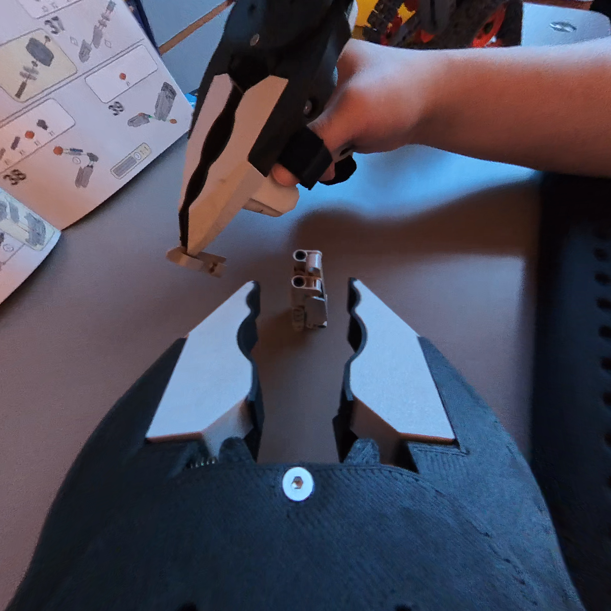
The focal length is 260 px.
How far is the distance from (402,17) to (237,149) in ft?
1.30

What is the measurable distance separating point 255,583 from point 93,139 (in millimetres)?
307

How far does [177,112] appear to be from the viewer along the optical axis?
0.27 m

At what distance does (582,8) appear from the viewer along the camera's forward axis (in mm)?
441

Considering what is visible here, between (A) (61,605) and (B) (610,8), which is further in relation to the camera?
(B) (610,8)

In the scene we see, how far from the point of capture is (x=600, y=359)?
152 millimetres

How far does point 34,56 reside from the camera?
184 mm

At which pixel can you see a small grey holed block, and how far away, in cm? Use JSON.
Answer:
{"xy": [309, 291], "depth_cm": 12.7}

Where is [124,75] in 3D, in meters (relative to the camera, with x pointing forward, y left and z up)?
(0.227, 0.160, 0.203)

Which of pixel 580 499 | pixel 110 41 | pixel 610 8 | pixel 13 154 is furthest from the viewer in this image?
pixel 610 8

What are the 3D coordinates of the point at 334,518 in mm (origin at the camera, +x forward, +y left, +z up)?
(45, -5, -38)

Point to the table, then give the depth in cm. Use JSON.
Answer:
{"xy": [413, 297], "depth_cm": 19.5}

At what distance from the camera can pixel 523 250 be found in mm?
213

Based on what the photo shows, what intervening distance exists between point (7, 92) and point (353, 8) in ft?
0.77

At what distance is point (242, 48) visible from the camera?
0.13 m

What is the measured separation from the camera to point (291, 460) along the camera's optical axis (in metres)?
0.15

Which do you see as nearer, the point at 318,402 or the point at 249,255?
the point at 318,402

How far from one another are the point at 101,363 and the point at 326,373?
0.502 feet

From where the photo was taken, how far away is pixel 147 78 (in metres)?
0.24
